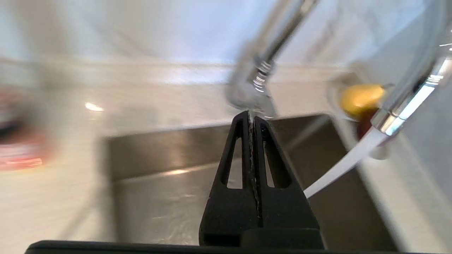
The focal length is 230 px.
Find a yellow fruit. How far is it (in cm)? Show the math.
Pixel: (361, 95)
Edges: (353, 85), (370, 108)
Size in pixels = sqrt((370 - 353)^2 + (108 - 85)^2) = 29 px
Physical size: about 7.0 cm
Distance = focal length * physical size / size in pixels = 230 * 7.0 / 29 = 55.5 cm
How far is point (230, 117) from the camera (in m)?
0.45
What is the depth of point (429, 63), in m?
0.17
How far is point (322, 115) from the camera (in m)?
0.56
